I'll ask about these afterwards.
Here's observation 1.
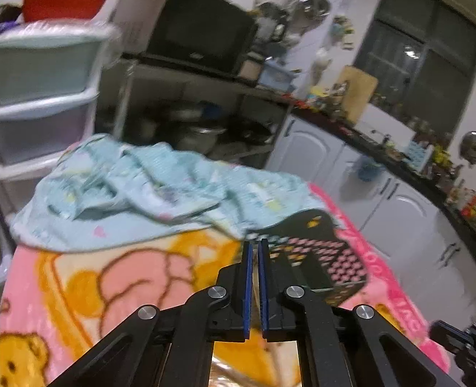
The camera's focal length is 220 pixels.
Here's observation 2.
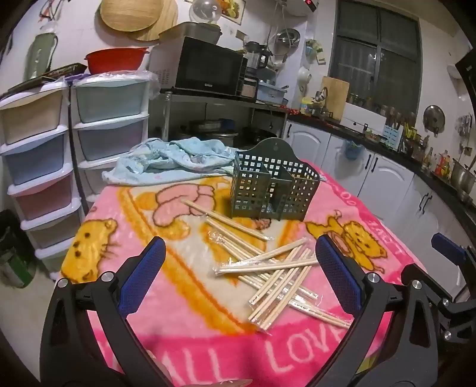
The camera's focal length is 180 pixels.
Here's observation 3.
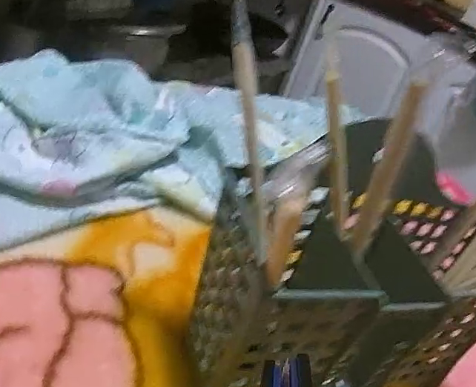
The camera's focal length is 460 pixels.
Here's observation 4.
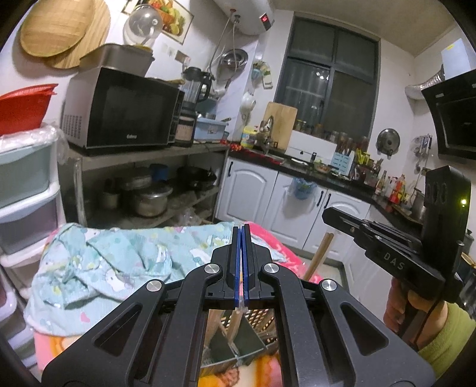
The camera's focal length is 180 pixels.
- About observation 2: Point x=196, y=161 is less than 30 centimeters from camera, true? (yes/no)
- no
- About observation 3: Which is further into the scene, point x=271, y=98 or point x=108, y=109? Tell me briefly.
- The more distant is point x=271, y=98.
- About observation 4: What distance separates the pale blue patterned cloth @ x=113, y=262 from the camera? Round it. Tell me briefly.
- Roughly 33 centimeters.
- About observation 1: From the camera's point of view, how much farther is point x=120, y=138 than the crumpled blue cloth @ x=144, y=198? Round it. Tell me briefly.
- My estimate is 17 centimeters.
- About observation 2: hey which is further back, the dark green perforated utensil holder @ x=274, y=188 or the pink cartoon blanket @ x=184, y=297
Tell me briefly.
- The dark green perforated utensil holder is the more distant one.
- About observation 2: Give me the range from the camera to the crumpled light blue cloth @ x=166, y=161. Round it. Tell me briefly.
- Around 49 centimeters.
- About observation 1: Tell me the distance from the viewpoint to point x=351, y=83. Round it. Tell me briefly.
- About 156 centimeters.
